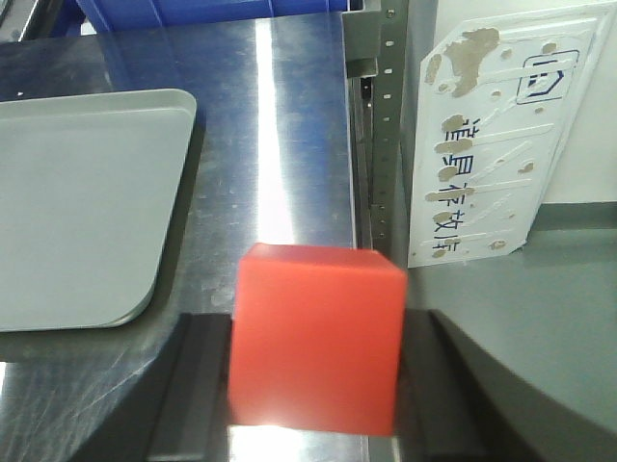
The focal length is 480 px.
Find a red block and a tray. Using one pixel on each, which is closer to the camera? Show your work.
Red block: at (317, 332), depth ≈ 9.4 cm
Tray: at (87, 202), depth ≈ 38.4 cm
Compare the depths: 9.4 < 38.4
Closer: red block
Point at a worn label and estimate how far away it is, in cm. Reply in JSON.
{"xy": [492, 144], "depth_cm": 92.6}
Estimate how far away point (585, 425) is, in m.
0.070
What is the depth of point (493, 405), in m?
0.075
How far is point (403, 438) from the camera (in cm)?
8.9
